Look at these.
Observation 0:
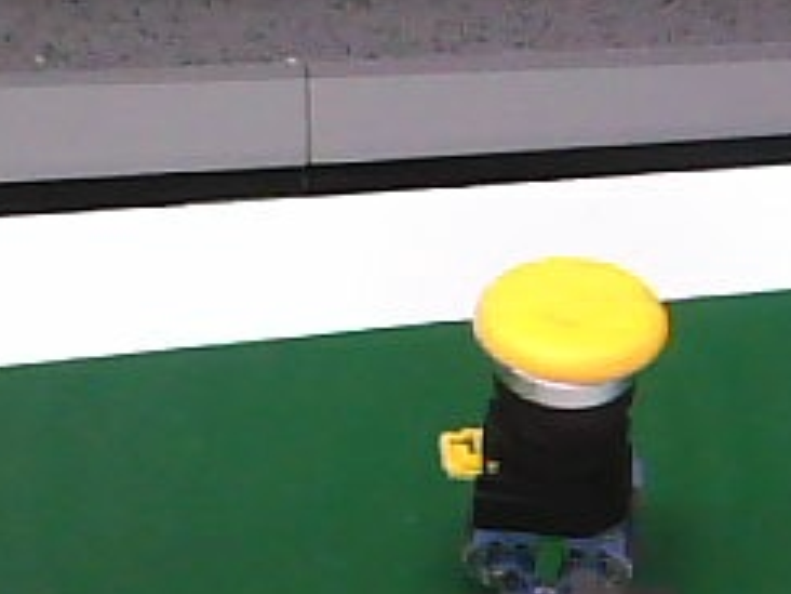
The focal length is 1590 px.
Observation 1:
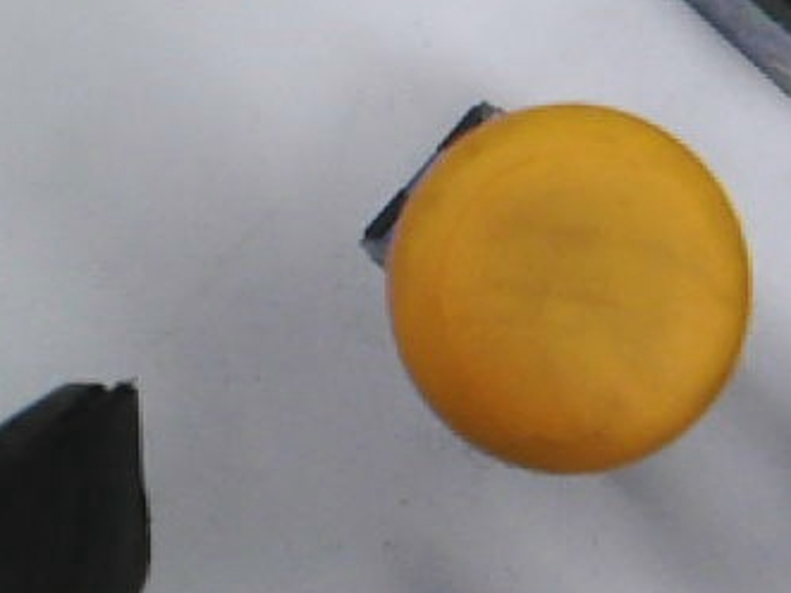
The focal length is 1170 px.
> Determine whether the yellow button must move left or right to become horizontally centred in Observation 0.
left
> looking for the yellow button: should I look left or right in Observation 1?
right
